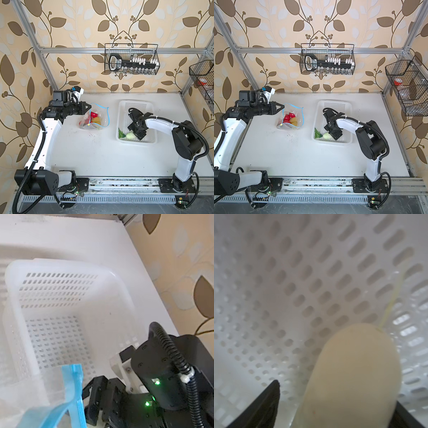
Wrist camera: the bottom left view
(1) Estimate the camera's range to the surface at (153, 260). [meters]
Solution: 0.949 m
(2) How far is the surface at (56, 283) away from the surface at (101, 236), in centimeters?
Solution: 35.0 cm
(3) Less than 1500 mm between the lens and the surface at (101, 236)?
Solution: Yes
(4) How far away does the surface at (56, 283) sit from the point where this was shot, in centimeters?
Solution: 48.6 cm
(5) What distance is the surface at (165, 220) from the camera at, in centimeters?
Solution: 91.2 cm
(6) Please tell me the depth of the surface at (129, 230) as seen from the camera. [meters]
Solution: 0.977 m
